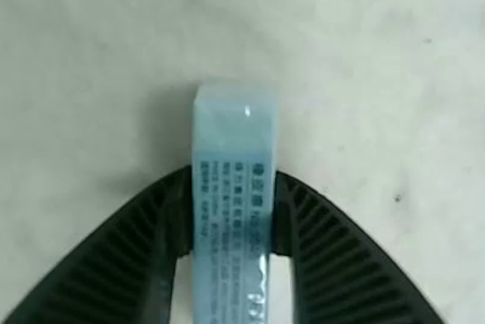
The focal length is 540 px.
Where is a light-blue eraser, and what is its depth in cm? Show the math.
Position in the image: (235, 115)
Edge pixels: (195, 225), (271, 228)
Apparent size = √((271 − 195)² + (228 − 225)²) = 76 px
Physical size ≈ 1.8 cm
Distance from the camera = focal length × physical size ÷ apparent size = 540 × 1.8 ÷ 76 = 12.8 cm
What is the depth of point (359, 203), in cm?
15.0
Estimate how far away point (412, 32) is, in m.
0.138
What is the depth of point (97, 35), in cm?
13.6
